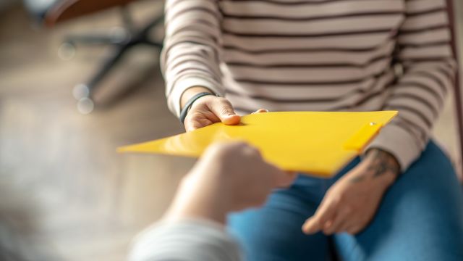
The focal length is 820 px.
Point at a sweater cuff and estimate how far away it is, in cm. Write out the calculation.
Location: (187, 85)
Edges: (167, 100), (214, 80)
Size in pixels = sqrt((214 - 167)**2 + (100 - 80)**2) = 51 px
Actual size ~ 7.3 cm
Distance from the camera = focal length * actual size / size in pixels = 820 * 7.3 / 51 = 117.4 cm
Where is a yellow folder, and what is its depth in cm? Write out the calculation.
Location: (285, 139)
Edges: (118, 150), (396, 113)
Size in pixels = sqrt((396 - 118)**2 + (150 - 113)**2) = 280 px
Actual size ~ 32.7 cm
Distance from the camera = focal length * actual size / size in pixels = 820 * 32.7 / 280 = 95.8 cm
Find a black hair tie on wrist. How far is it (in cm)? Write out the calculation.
Location: (190, 104)
Edges: (180, 116), (208, 92)
Size in pixels = sqrt((208 - 180)**2 + (116 - 92)**2) = 37 px
Actual size ~ 5.1 cm
Distance from the camera = focal length * actual size / size in pixels = 820 * 5.1 / 37 = 113.0 cm
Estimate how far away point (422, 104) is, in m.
1.308
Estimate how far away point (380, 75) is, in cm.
135.8
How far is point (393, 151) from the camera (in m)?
1.255
